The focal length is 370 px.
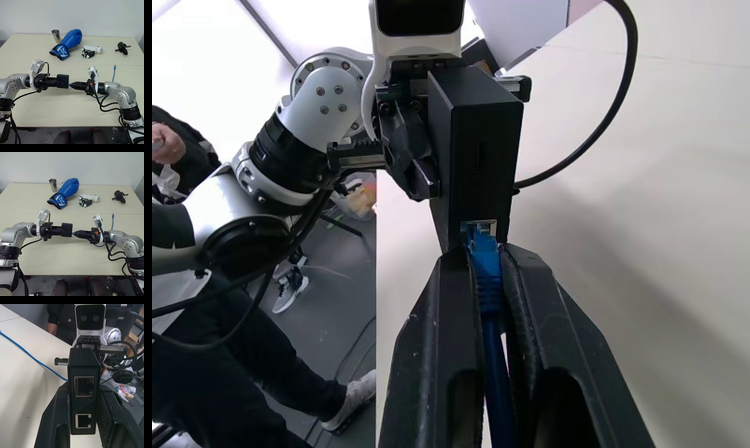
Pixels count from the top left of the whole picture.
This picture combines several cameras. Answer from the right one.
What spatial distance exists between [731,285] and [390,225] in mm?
328

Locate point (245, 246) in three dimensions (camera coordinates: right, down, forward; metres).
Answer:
(-0.144, 0.015, 0.264)

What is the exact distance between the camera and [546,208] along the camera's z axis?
1.019 ft

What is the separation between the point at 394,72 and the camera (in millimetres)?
163

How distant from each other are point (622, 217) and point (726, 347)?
0.361 ft

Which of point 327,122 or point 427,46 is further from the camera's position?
point 327,122

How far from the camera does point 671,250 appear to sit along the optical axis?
22.2cm

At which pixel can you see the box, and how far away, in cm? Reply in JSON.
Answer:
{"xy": [473, 149], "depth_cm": 9.9}

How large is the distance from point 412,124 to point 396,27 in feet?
0.169

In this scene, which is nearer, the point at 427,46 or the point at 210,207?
the point at 427,46

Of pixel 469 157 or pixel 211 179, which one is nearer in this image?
pixel 469 157

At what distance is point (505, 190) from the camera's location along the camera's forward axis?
107 mm

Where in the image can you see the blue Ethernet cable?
(490, 368)

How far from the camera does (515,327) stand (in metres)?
0.069

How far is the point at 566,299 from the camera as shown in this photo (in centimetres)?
7.0

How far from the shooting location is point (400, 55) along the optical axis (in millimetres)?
161

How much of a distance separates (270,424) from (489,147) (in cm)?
93.3

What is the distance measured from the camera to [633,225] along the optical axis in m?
0.252

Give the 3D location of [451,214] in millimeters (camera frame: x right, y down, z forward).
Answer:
(1, -3, 109)
